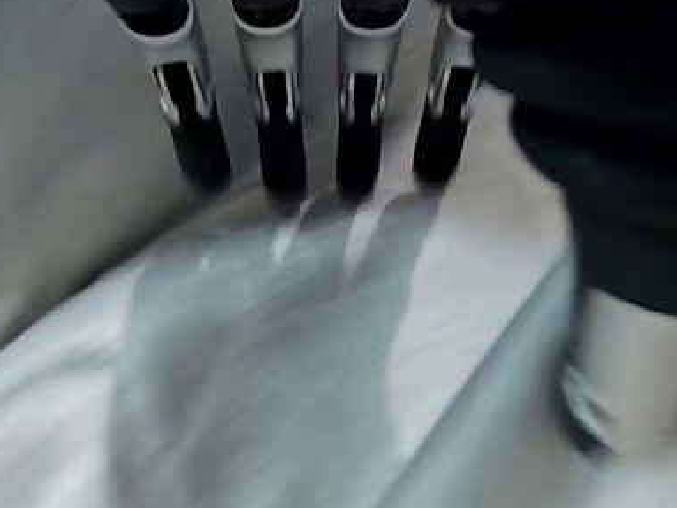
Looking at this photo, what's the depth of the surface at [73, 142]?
17.3 cm.
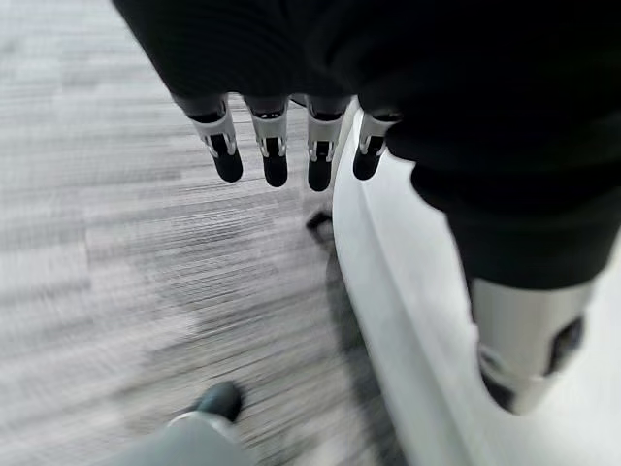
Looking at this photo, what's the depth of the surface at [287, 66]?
7.3 cm.
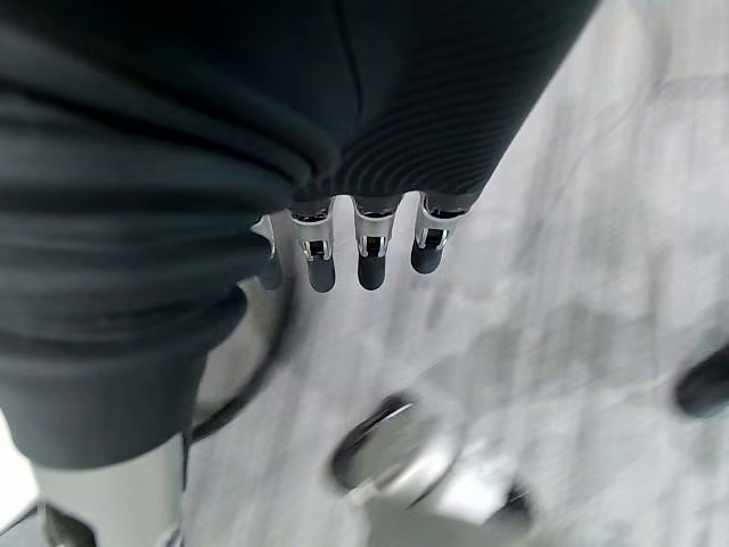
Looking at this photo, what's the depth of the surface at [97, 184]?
5.2 cm.
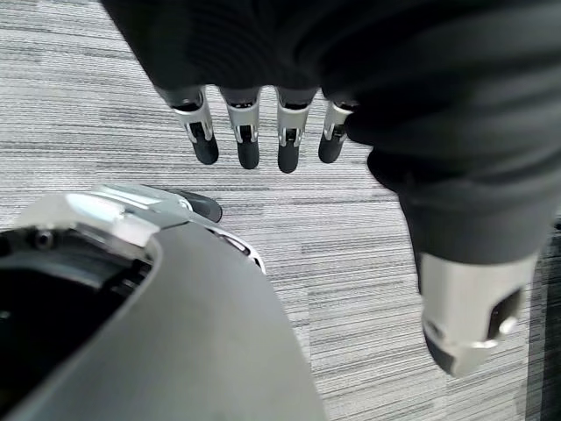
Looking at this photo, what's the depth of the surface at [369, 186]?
72.2 cm.
